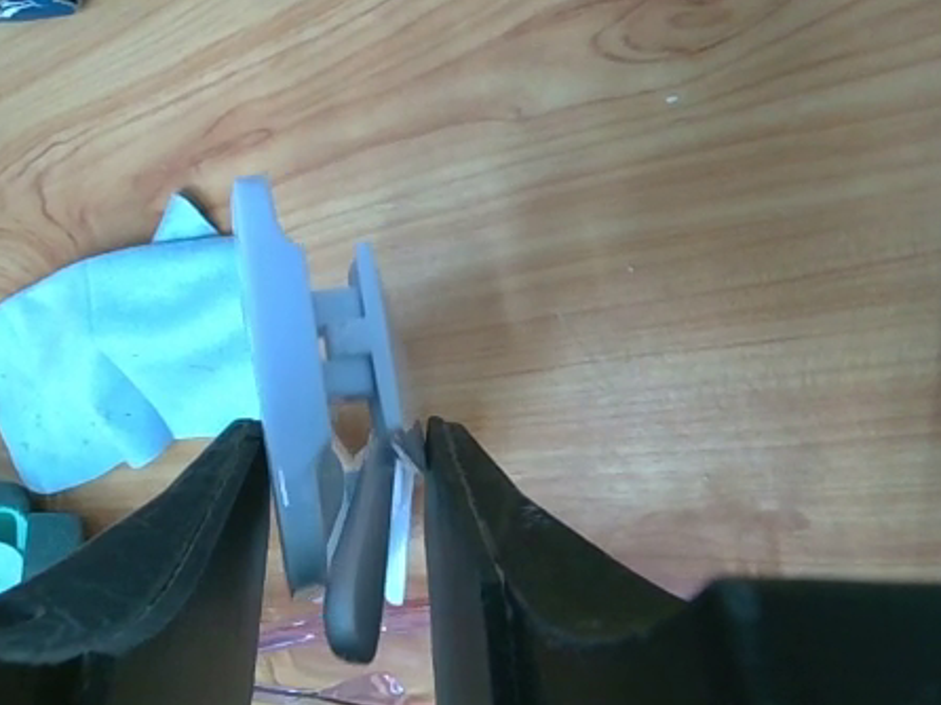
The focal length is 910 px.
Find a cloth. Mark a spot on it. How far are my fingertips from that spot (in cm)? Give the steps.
Where the fingertips would meet: at (306, 448), depth ≈ 14.9 cm
Cloth: at (112, 353), depth ≈ 24.4 cm
Forward = object depth - fingertip depth = 24.4 - 14.9 = 9.5 cm
Right of the fingertips ≈ -5.6 cm
Down from the fingertips ≈ -1.4 cm
Total distance = sqrt(forward^2 + right^2 + down^2) = sqrt(9.5^2 + (-5.6)^2 + (-1.4)^2) = 11.1 cm
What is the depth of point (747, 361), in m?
0.171
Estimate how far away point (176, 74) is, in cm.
22.6
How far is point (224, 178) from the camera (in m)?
0.227
